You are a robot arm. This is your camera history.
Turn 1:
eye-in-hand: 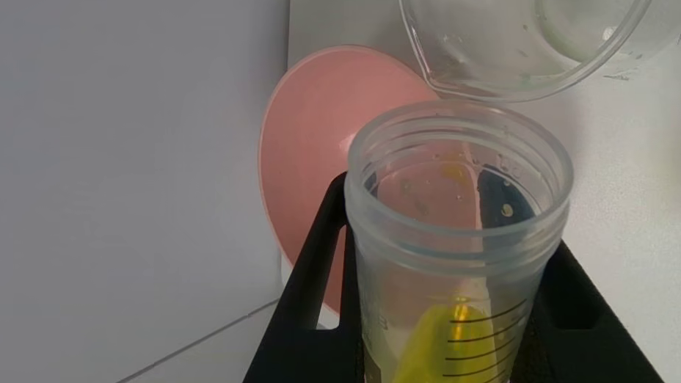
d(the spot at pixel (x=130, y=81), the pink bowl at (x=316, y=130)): 10.9 centimetres.
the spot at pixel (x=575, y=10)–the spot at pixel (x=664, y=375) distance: 19.4 centimetres.
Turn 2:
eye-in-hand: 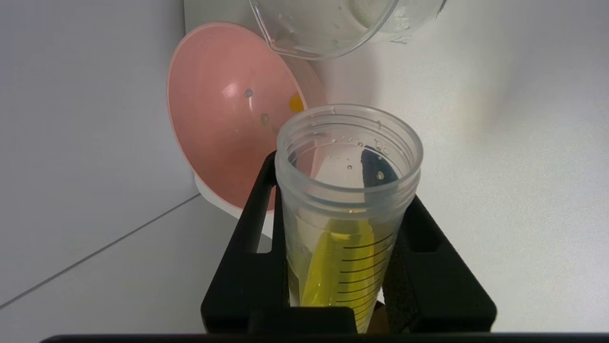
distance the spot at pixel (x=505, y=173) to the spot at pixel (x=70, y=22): 35.2 centimetres.
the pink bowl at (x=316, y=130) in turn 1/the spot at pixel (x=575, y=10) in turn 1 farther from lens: The pink bowl at (x=316, y=130) in turn 1.
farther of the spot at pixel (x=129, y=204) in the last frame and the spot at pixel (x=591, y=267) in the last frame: The spot at pixel (x=129, y=204) in the last frame.
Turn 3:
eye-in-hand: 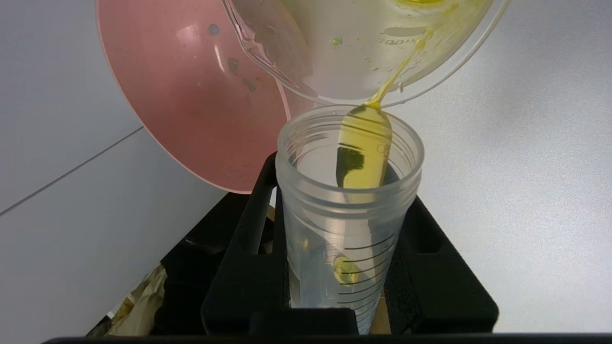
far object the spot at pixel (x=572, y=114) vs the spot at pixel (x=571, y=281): The spot at pixel (x=571, y=281).
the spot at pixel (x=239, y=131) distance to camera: 25.9 centimetres.
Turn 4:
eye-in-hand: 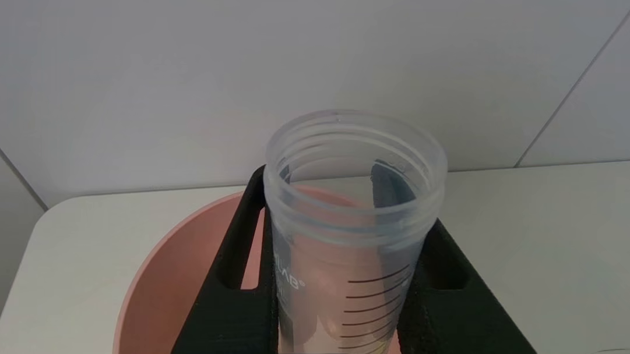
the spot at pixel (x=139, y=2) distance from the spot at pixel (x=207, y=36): 3.7 centimetres.
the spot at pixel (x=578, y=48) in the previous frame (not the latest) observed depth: 14.5 centimetres.
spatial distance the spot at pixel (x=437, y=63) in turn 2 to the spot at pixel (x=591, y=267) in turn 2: 18.0 centimetres.
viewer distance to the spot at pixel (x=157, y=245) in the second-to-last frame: 62.4 centimetres.
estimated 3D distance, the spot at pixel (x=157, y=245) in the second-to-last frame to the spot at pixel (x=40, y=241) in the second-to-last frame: 29.6 centimetres.
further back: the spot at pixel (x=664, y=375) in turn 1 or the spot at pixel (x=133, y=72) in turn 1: The spot at pixel (x=133, y=72) in turn 1.
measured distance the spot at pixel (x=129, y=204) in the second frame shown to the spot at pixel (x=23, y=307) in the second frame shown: 12.9 centimetres.
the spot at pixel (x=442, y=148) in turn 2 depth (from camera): 24.0 centimetres.
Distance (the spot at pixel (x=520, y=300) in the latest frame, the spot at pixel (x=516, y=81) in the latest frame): 15.5 centimetres.
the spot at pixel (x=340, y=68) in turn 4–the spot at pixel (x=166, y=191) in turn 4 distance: 16.8 centimetres.
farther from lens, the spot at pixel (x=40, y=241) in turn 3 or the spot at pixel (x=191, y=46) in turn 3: The spot at pixel (x=40, y=241) in turn 3.
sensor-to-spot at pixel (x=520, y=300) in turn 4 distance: 26.8 centimetres.
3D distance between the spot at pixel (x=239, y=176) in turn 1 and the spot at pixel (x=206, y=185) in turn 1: 2.9 centimetres.
